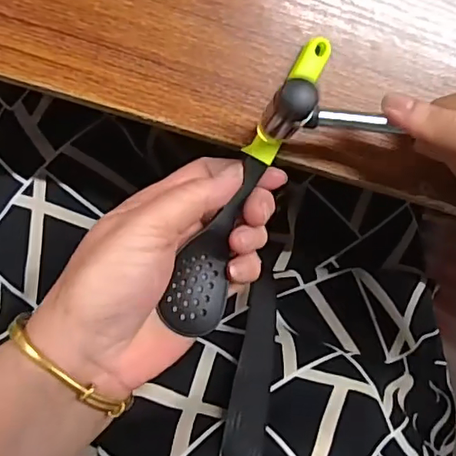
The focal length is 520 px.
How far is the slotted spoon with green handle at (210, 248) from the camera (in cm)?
28.5
